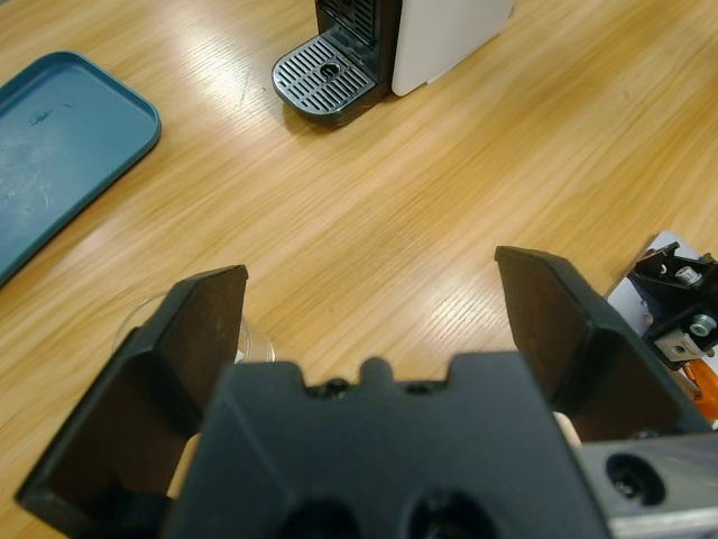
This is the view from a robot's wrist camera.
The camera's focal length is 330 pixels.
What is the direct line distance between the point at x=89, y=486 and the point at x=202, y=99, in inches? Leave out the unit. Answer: 14.4
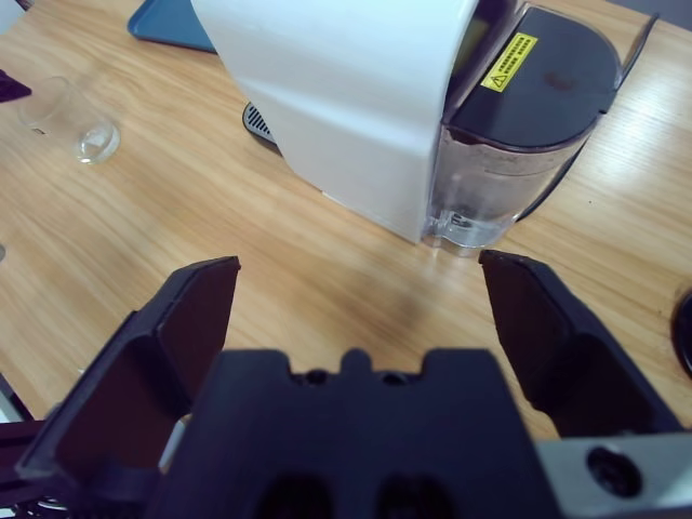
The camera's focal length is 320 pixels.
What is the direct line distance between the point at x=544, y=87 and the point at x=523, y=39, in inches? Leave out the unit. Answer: 1.5
